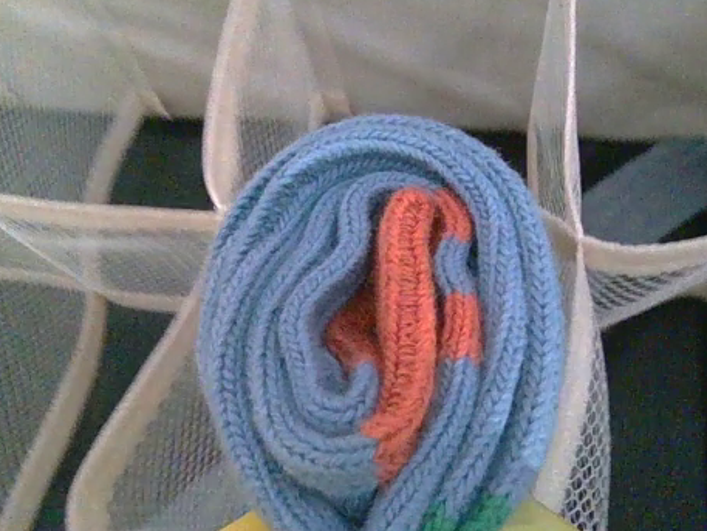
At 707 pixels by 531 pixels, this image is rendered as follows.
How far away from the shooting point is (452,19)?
0.170 meters

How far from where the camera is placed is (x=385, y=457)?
0.064 metres

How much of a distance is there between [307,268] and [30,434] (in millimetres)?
153

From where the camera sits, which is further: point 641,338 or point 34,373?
point 34,373

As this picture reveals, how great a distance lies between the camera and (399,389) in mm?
67

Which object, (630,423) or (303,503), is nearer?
(303,503)

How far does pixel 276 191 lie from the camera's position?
7.7cm

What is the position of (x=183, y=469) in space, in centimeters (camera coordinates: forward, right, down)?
(17.1, -4.8, 5.7)

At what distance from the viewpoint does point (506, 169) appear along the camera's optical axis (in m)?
0.076

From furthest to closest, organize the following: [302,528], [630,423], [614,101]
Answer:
[614,101] → [630,423] → [302,528]

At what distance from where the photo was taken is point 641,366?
0.164 m

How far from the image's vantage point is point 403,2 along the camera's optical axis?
0.168 metres

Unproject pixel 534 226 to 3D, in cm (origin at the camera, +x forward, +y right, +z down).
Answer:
(7.2, 2.2, -0.5)

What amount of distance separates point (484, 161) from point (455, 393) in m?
0.030

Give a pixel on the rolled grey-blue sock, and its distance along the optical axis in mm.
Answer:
[384, 381], 68 mm

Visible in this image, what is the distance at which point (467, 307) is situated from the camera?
6.9cm

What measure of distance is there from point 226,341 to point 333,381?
1.3cm

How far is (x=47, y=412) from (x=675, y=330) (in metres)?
0.188
